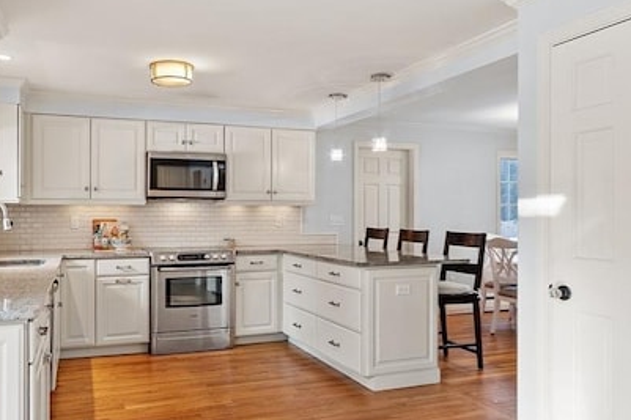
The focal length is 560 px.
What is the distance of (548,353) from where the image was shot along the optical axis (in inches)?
106

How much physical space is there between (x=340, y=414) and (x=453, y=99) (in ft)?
10.5

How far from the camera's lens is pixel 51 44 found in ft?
11.4

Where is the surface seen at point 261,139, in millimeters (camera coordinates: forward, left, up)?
(5627, 552, 717)

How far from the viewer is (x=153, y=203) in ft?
17.9

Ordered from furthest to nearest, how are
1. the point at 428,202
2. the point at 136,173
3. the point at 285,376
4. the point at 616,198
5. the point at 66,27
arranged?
1. the point at 428,202
2. the point at 136,173
3. the point at 285,376
4. the point at 66,27
5. the point at 616,198

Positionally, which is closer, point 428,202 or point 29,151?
point 29,151

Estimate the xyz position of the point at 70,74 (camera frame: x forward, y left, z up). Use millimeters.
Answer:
(4209, 1916, 1055)

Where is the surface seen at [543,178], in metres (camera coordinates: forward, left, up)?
(2.71, -1.06, 0.15)

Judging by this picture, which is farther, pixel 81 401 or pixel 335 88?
pixel 335 88

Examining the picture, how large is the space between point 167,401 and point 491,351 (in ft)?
9.89

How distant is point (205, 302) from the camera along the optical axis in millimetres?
4999

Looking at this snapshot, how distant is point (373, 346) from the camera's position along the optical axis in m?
3.94

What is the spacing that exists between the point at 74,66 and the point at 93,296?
6.25ft

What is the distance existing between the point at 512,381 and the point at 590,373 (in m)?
1.84

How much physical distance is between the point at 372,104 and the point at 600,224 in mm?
2793

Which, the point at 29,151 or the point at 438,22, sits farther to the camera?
the point at 29,151

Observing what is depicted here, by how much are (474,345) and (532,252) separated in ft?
7.20

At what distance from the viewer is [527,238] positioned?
2.82 m

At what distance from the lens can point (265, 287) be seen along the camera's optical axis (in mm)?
5298

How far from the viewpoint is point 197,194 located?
206 inches

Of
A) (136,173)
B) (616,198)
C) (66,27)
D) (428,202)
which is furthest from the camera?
(428,202)

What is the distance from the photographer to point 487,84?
4636 mm
